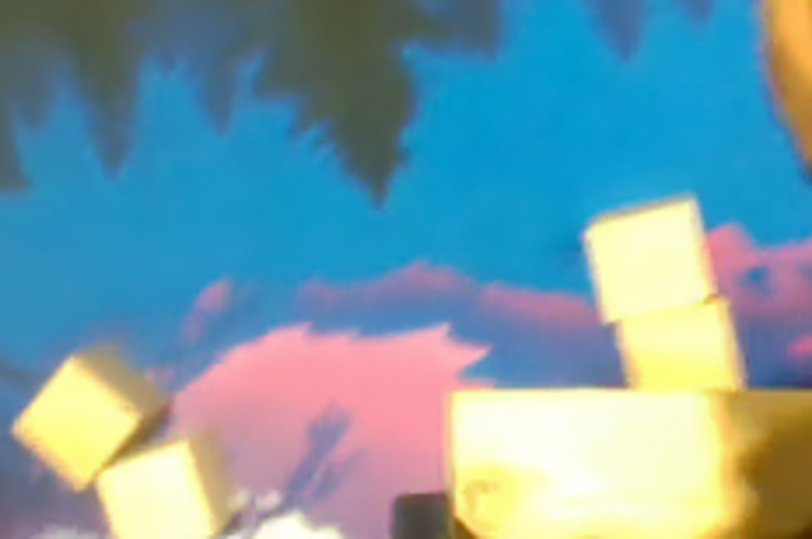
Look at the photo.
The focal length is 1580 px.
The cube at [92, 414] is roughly 0.039 m across.
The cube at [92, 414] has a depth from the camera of 0.492 m.
